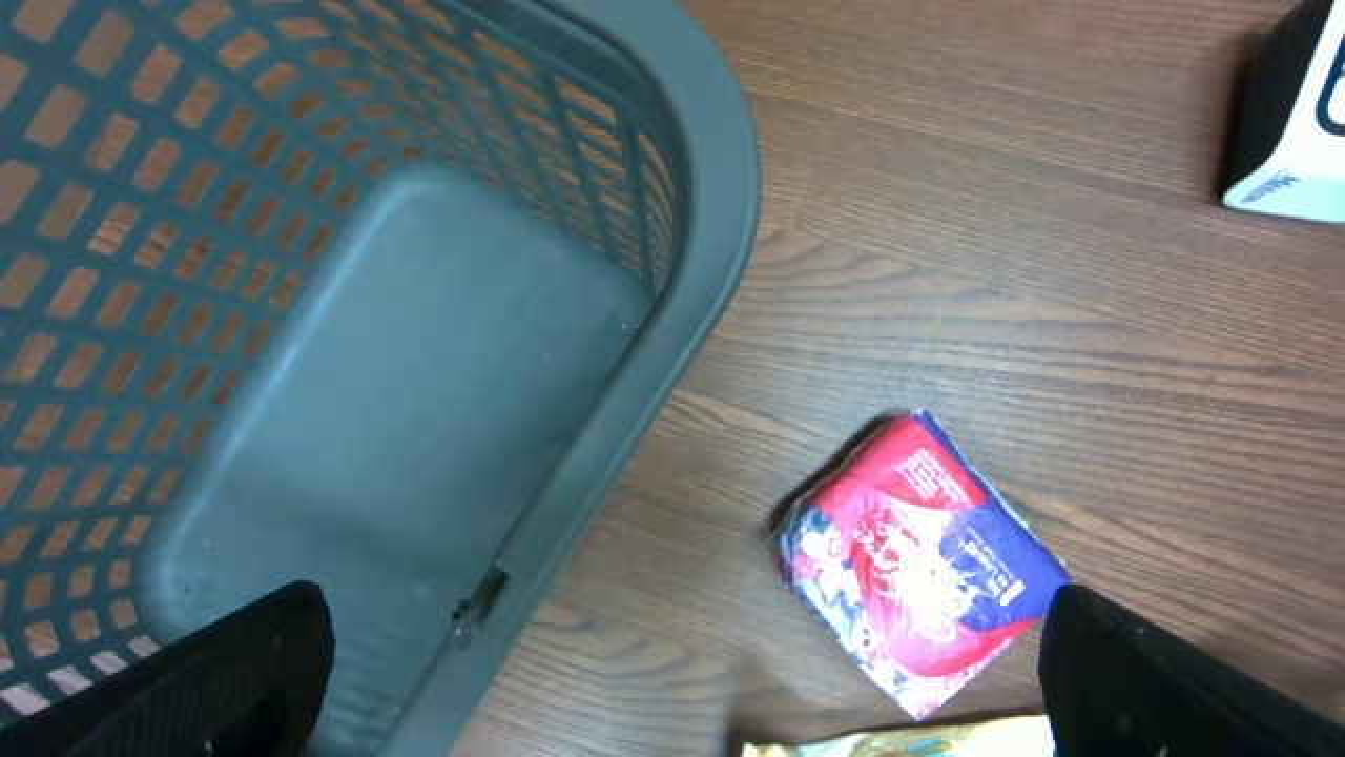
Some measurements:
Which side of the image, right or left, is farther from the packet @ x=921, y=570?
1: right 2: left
2
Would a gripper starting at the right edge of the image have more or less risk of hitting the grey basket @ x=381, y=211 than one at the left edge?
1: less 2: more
1
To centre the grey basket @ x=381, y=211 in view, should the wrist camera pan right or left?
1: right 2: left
2
